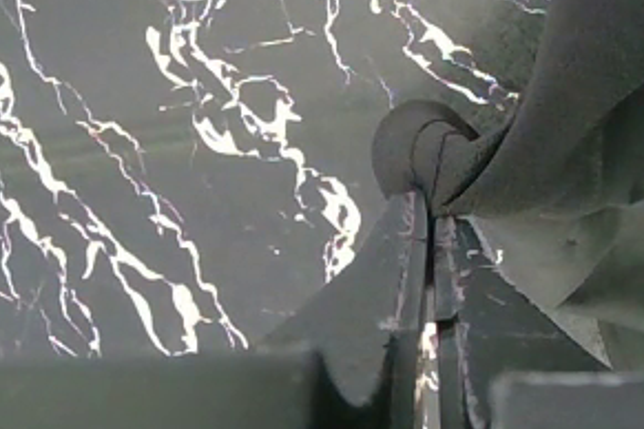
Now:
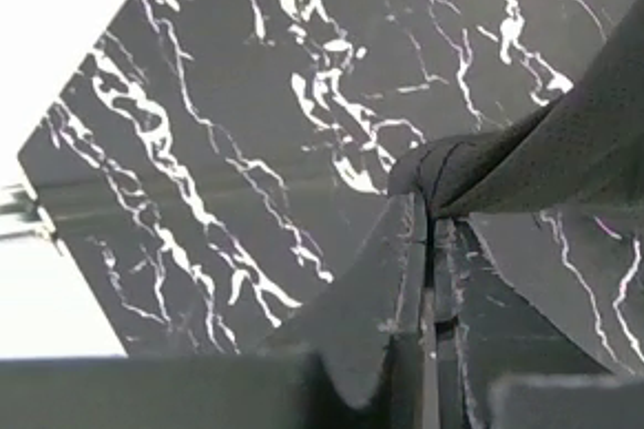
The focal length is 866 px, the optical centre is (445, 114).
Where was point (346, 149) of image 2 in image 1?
[206, 108]
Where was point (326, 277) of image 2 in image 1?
[189, 248]
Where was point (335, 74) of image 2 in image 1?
[193, 26]
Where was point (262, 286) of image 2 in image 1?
[119, 258]
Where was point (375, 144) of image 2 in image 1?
[237, 103]
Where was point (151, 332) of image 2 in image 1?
out of view
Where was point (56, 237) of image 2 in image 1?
out of view
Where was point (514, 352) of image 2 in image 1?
on the gripper
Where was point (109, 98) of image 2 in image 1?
out of view
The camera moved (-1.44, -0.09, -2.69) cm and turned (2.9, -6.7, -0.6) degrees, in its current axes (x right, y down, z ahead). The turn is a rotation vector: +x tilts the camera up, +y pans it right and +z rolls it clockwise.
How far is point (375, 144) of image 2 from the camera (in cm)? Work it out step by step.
Same point in image 1: (237, 103)
Lens distortion: small
With the camera's turn undone = (237, 103) rotated by (-2.9, 6.7, 0.6) degrees = (341, 145)
Parallax in x = 341 - 375 = -34 px
Pixels from centre = 341 - 445 = -104 px
Depth = (focal length · move right - pixels from centre · move ahead) / parallax = (866 · (-1.44) - (-104) · (-2.69)) / (-34) = (-1247.04 - 279.76) / (-34) = -1526.8 / (-34) = 44.9 cm
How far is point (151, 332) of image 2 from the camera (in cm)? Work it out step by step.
Same point in image 1: out of view, so can't triangulate
Estimated depth ≈ 53.5 cm
